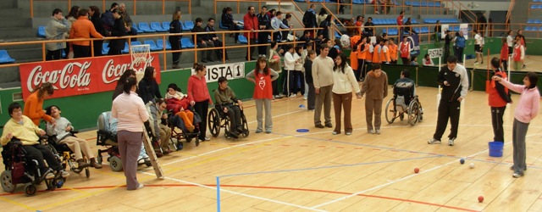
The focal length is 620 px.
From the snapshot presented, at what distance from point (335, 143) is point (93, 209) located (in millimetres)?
5408

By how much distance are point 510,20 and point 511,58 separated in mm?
12643

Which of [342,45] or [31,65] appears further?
[342,45]

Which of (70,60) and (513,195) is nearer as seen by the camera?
(513,195)

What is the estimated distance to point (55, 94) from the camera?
1314 centimetres

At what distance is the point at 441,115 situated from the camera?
1172 centimetres

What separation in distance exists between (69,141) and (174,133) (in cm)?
325

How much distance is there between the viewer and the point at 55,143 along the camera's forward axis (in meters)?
9.72

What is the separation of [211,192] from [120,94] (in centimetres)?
206

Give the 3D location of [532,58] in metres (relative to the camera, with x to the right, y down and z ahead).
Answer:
(13.41, -2.41, 31.98)

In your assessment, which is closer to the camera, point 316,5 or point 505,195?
point 505,195

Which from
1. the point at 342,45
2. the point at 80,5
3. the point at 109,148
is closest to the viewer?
the point at 109,148

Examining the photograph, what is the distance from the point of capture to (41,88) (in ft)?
32.5

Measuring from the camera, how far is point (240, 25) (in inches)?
811

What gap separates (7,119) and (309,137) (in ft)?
19.9

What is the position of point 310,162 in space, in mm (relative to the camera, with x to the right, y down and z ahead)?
(672, 961, 10633)

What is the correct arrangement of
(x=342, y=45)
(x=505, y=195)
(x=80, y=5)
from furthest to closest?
(x=342, y=45) → (x=80, y=5) → (x=505, y=195)

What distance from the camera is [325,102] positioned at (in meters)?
13.7

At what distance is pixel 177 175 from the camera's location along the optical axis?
9891 millimetres

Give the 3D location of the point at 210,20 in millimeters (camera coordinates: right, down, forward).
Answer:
(-1803, -2534, 18547)

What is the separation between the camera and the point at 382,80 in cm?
1289

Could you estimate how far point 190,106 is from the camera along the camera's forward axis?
39.5 feet

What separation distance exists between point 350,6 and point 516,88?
19.7m
